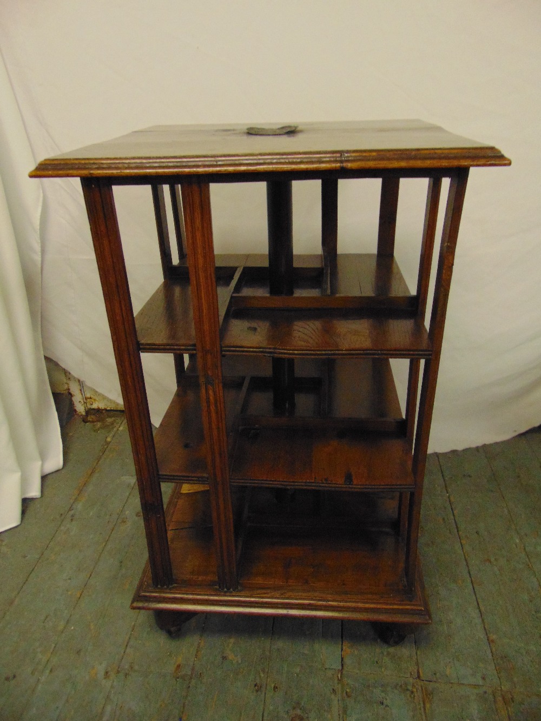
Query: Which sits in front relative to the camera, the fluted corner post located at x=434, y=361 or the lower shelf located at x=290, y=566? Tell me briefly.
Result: Should be the fluted corner post.
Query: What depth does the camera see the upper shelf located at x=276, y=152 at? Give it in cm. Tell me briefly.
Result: I'd estimate 84.5 cm.
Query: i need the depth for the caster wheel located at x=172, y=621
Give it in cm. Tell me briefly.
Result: Its depth is about 114.3 cm.
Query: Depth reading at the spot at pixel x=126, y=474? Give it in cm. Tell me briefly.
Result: That's 149.2 cm.
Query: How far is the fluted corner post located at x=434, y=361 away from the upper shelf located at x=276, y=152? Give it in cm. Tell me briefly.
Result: My estimate is 31.4 cm.
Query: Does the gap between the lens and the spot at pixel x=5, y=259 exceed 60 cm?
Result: yes
